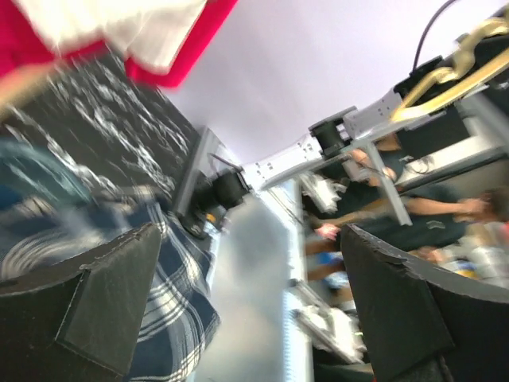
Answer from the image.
From the camera's view, to reach the plaid cloth near 40,242, which way must the white cloth near 149,29 travel horizontally?
Answer: Left.
In the image, should the white cloth near 149,29 move up or down to reach the plaid cloth near 40,242?
Answer: Down.
